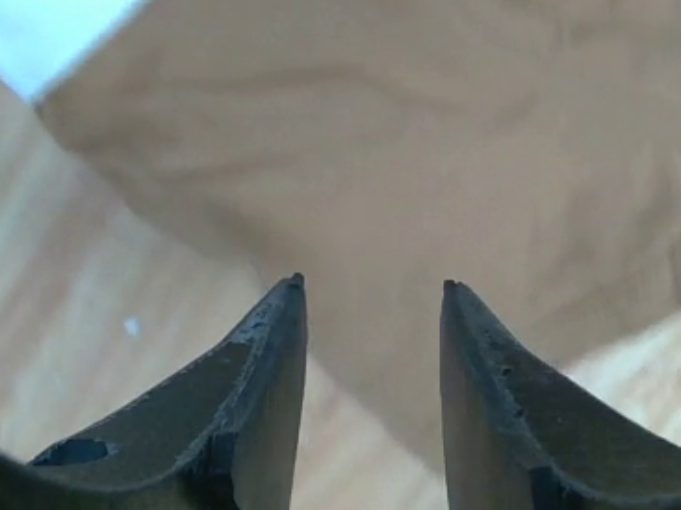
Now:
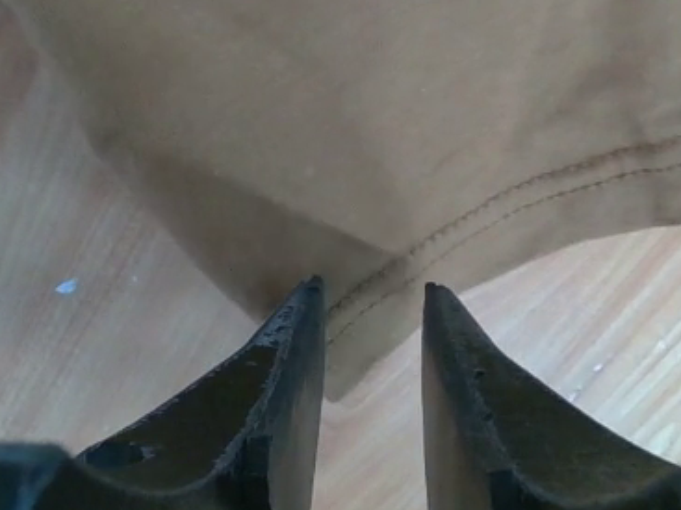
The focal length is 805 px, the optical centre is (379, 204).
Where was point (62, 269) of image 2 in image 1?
[128, 312]
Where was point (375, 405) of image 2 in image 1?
[333, 436]
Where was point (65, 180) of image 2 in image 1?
[137, 255]
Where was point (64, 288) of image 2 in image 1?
[129, 324]
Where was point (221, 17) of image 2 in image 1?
[229, 161]
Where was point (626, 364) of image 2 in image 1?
hidden
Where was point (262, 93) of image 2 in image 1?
[252, 206]
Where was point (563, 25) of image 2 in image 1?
[435, 168]
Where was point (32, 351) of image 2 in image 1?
[107, 368]
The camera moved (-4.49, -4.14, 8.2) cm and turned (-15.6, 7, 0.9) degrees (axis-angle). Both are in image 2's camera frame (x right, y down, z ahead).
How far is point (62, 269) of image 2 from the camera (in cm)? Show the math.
Match in image 1: (128, 312)
Lens distortion: small
With the camera's turn undone = (128, 312) rotated by (15.6, -7, -0.9) degrees = (15, 96)
Shift in y = 96 - 269 = -173 px
Pixels from centre = 96 - 204 = -108 px
Depth = (focal length · move down - pixels from centre · move ahead) / shift = (805 · (-4.14) - (-108) · 8.2) / (-173) = (-3332.7 - (-885.6)) / (-173) = -2447.1 / (-173) = 14.1 cm
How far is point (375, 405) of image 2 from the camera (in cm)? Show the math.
Match in image 1: (333, 436)
Lens distortion: small
With the camera's turn undone = (333, 436) rotated by (15.6, -7, -0.9) degrees = (238, 213)
Shift in y = 213 - 405 = -192 px
Pixels from centre = 213 - 204 = 9 px
Depth = (focal length · move down - pixels from centre · move ahead) / shift = (805 · (-4.14) - 9 · 8.2) / (-192) = (-3332.7 - 73.8) / (-192) = -3406.5 / (-192) = 17.7 cm
